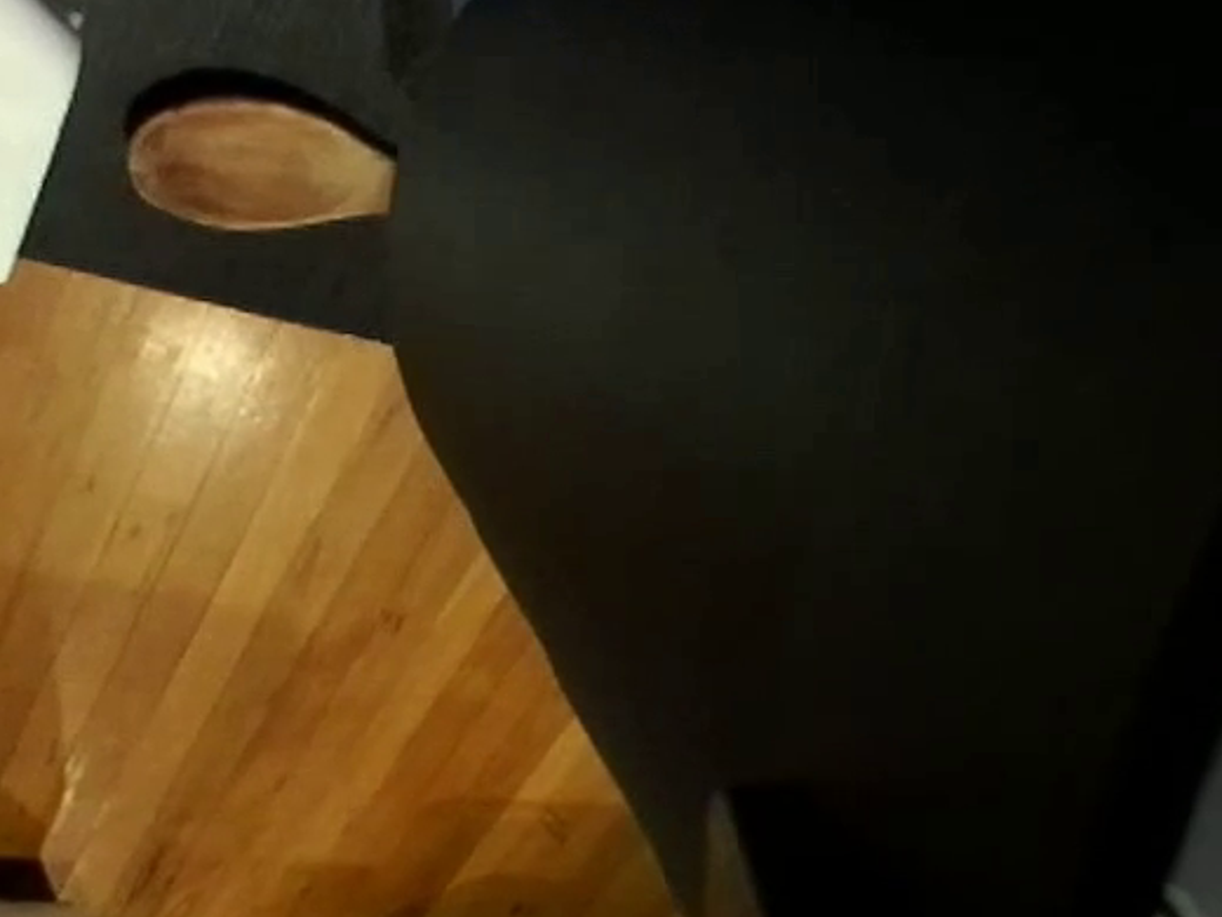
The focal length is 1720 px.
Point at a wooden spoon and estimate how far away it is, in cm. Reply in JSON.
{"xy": [252, 165], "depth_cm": 54.8}
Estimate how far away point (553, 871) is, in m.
2.309
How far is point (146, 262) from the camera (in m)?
0.572
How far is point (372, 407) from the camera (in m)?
1.607
